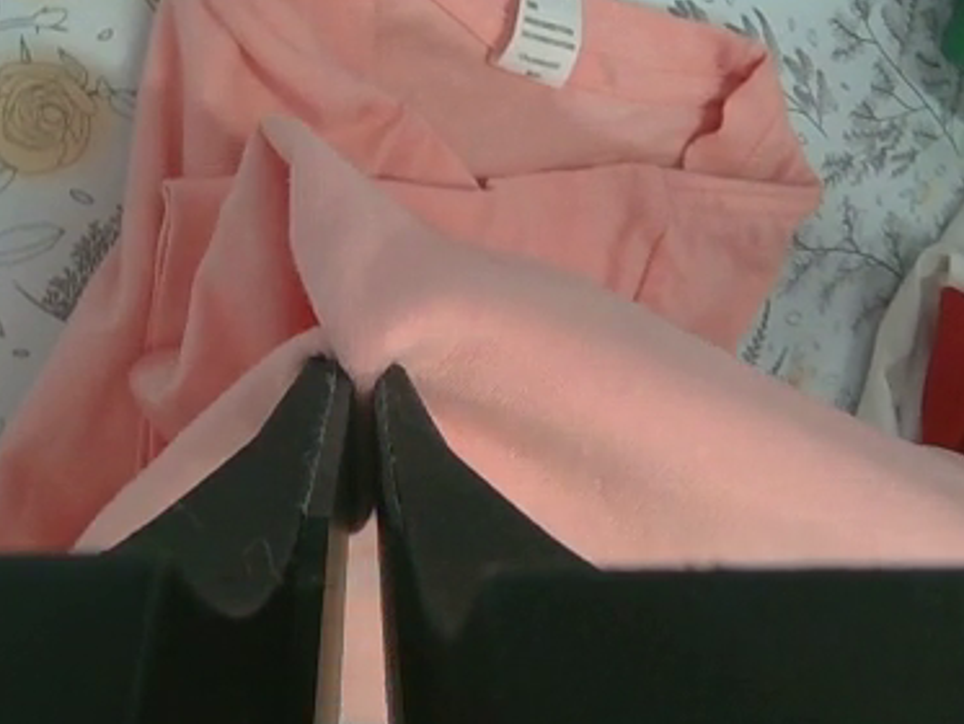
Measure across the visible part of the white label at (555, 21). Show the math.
Real size ≈ 2.0 cm
Edge pixels: (517, 13), (583, 27)
Apparent size = √((583 - 517)² + (27 - 13)²) = 67 px
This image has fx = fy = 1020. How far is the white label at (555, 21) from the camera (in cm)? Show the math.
Depth = focal length · real size / apparent size = 1020 · 2.0 / 67 = 30.4 cm
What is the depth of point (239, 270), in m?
0.20
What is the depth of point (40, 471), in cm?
23.9
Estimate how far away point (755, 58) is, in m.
0.32
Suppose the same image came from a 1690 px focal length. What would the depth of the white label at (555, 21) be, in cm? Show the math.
Depth = focal length · real size / apparent size = 1690 · 2.0 / 67 = 50.4 cm
